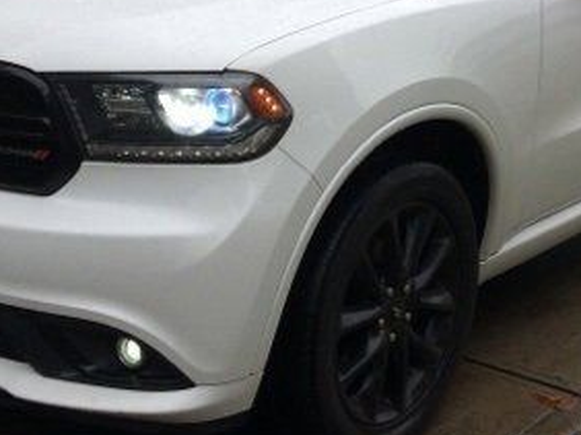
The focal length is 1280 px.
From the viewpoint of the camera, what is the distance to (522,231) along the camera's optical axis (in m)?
3.86

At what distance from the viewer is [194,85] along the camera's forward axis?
2747mm

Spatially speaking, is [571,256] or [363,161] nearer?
[363,161]

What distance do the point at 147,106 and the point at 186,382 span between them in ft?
2.03

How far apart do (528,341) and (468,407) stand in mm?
579

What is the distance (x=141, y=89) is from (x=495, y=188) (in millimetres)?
1262

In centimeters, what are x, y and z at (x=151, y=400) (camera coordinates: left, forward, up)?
(31, 283, -40)

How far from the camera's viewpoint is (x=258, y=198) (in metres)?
2.78

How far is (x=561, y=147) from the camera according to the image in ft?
12.6

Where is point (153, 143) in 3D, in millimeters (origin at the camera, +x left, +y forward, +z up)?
(296, 2750, 160)

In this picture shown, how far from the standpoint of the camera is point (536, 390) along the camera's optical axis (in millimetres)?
3864

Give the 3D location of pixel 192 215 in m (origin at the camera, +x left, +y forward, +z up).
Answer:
(0.21, 2.73, 0.00)

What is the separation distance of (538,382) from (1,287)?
1.83m

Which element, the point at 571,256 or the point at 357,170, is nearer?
the point at 357,170

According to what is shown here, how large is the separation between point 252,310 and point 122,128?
49 centimetres

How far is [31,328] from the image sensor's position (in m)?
2.83

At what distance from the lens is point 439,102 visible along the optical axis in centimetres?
324

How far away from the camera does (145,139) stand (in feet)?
9.03

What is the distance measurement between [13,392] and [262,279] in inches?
24.1

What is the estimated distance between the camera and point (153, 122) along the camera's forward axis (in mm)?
2752
